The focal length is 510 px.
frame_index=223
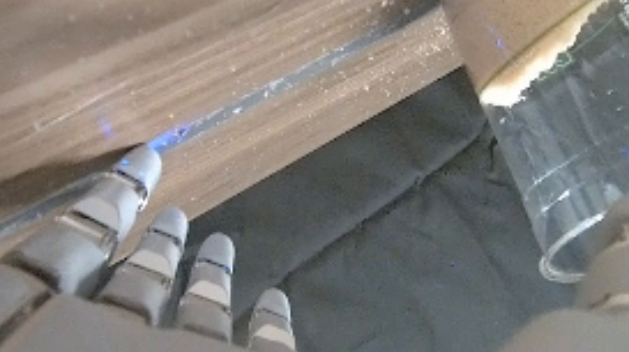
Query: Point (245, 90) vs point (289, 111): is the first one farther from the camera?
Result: nope
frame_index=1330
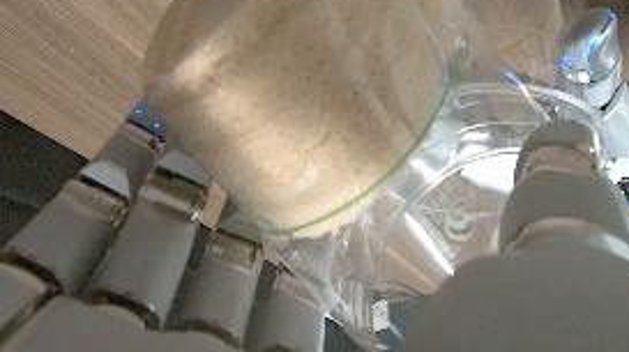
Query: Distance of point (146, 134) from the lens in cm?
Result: about 12.9 cm
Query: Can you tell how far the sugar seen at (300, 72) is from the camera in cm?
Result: about 10.3 cm
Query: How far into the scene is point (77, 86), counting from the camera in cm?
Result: about 48.6 cm
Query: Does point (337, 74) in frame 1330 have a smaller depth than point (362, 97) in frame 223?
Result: yep
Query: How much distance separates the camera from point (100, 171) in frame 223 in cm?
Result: about 18.8 cm
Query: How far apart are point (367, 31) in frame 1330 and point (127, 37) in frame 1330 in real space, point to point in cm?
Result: about 38.9 cm
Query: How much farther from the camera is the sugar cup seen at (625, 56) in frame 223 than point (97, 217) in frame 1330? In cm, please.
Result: 8.9 cm
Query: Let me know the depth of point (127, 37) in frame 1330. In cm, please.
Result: about 44.3 cm
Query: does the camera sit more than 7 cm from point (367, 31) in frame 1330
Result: yep
